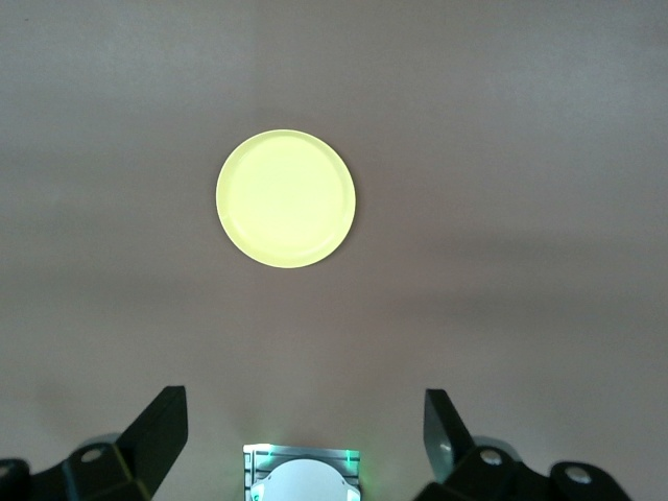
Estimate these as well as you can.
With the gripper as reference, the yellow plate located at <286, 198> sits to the left.
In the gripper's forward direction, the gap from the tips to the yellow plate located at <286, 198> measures 40 cm.
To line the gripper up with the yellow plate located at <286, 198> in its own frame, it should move 5 cm to the left and 9 cm up.
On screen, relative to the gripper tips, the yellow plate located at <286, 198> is higher.
